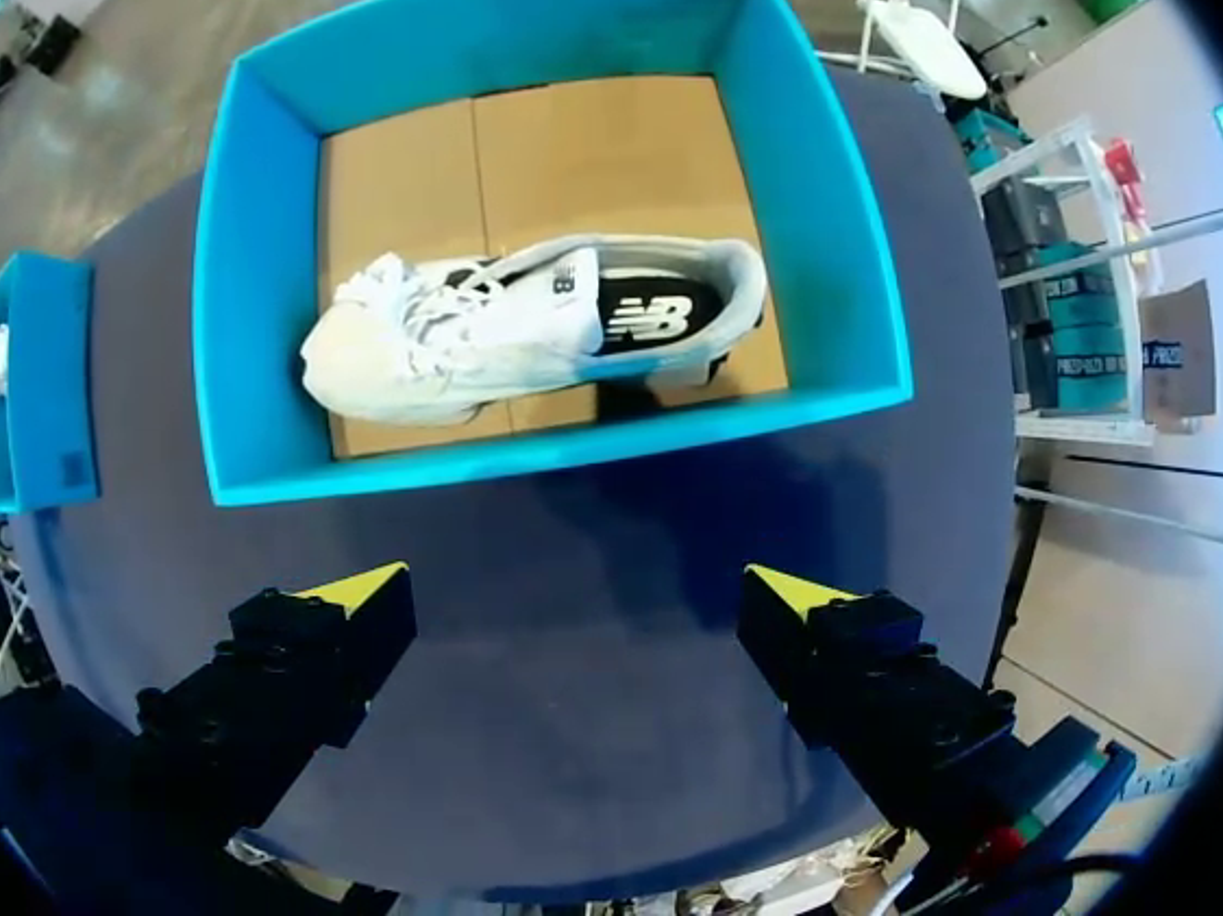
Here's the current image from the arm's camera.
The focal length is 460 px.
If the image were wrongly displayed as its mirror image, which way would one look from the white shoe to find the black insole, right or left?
left
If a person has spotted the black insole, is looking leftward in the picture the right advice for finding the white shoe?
yes
